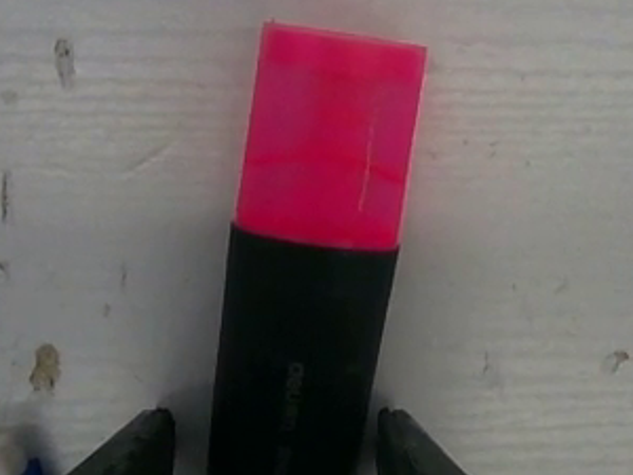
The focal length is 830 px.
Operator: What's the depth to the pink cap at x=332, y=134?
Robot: About 0.126 m
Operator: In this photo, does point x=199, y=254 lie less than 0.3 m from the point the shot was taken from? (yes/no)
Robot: Yes
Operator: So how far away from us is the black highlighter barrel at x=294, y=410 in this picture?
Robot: About 0.133 m
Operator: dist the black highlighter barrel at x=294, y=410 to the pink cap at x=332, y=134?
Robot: About 0.045 m
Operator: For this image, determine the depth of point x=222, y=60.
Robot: About 0.138 m
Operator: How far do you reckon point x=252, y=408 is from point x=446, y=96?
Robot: About 0.061 m
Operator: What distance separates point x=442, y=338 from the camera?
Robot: About 0.146 m
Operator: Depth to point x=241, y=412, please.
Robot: About 0.135 m
